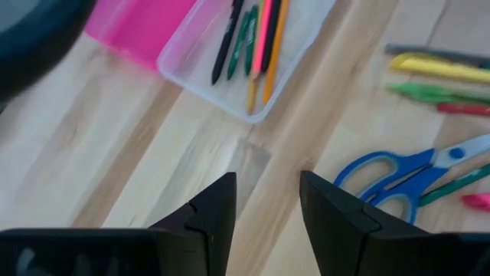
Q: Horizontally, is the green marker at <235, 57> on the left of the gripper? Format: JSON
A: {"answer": true}
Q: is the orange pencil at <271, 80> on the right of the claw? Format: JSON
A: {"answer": true}
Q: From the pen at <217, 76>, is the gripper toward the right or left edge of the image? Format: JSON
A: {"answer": "right"}
